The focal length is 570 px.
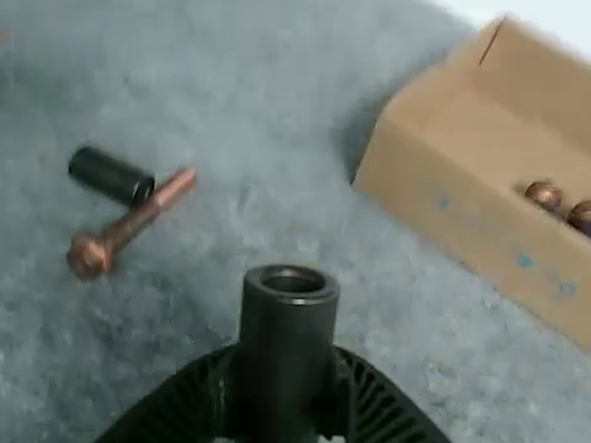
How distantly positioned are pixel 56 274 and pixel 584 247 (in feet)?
0.71

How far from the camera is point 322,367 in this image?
4.43 inches

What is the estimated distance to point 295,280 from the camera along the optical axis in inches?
4.66

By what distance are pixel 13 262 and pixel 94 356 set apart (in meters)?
0.05

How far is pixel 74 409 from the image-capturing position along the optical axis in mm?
199

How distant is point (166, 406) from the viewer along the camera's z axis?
0.10 meters

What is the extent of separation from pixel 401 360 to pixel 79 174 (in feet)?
0.53

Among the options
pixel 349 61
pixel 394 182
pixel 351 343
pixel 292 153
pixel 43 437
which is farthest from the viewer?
pixel 349 61

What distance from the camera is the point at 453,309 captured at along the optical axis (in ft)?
0.86

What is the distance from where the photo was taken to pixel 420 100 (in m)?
0.31

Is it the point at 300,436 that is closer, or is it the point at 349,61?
the point at 300,436

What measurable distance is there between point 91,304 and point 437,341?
0.15 meters

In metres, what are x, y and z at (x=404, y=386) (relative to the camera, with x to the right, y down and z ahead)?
(0.044, 0.067, 0.229)

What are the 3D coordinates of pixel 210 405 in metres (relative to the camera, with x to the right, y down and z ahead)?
(-0.016, 0.034, 0.105)

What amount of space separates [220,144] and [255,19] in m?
0.13

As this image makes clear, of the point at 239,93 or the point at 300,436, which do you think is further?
the point at 239,93

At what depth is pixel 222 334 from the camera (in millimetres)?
230

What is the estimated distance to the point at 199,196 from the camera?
27.5cm

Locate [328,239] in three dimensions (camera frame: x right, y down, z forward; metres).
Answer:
(0.016, 0.009, 0.275)

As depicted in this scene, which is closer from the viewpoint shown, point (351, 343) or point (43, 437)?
point (43, 437)

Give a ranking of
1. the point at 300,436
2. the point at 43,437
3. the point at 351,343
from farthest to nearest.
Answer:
1. the point at 351,343
2. the point at 43,437
3. the point at 300,436

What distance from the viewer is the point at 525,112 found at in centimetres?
37.1

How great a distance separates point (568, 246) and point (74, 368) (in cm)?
20.3
